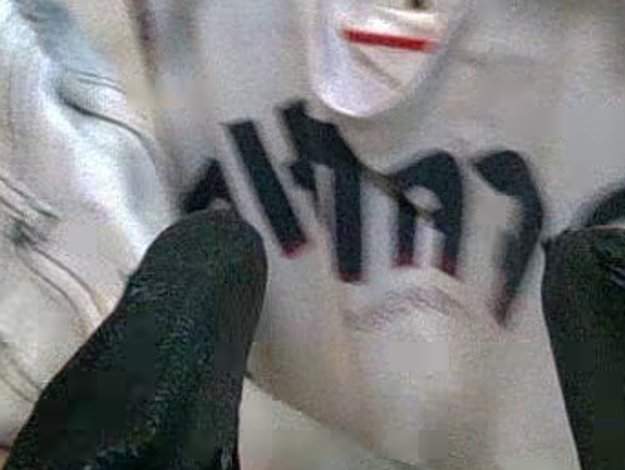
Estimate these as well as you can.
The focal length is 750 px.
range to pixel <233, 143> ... 44.1 centimeters
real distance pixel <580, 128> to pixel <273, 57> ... 16.1 centimeters
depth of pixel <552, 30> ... 32.3 centimeters
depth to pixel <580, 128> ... 34.6 centimeters
